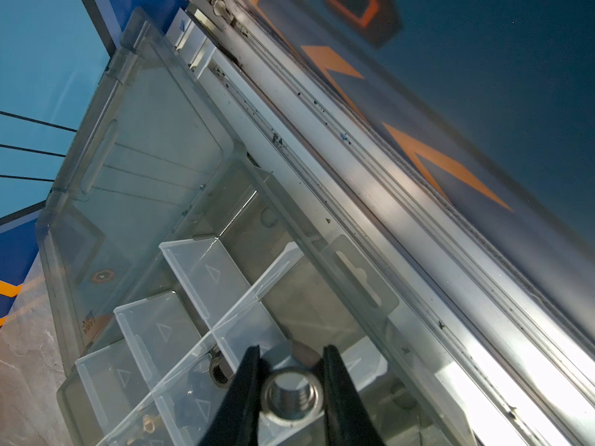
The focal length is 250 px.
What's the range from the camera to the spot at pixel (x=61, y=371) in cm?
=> The depth is 33.6 cm.
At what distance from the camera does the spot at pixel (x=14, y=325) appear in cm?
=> 39.1 cm from the camera.
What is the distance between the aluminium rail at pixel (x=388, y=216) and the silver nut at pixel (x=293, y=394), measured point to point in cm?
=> Around 15.9 cm, point to point.
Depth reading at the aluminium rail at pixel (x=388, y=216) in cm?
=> Looks like 20.7 cm.
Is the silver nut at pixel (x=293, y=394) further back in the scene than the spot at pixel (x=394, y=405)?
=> no
